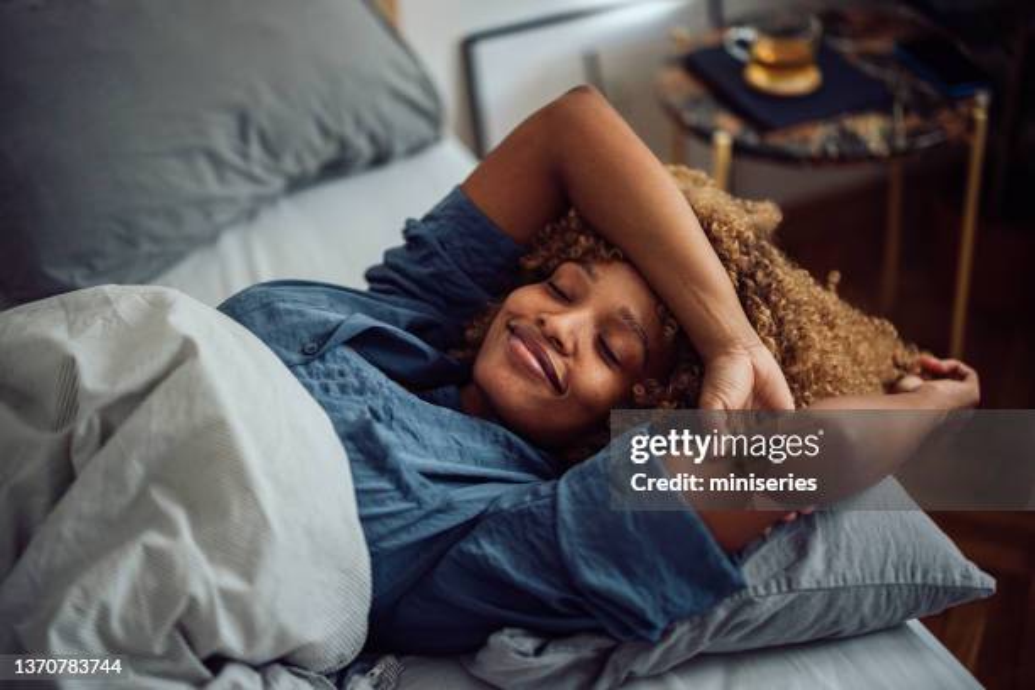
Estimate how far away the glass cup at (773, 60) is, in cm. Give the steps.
Edge pixels: (723, 39), (819, 39)
Real size ~ 14.5 cm
Apparent size = 819 - 723 = 96 px
Focal length ~ 980 px
Distance from the camera = focal length * real size / apparent size = 980 * 14.5 / 96 = 148.0 cm
